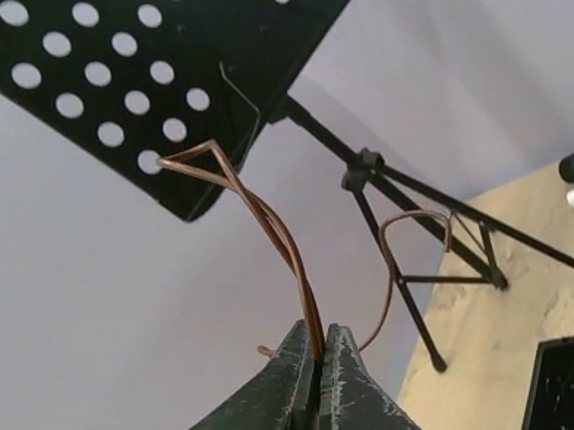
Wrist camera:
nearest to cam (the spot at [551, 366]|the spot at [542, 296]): the spot at [551, 366]
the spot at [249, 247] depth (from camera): 33.9 inches
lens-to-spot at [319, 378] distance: 4.2 inches
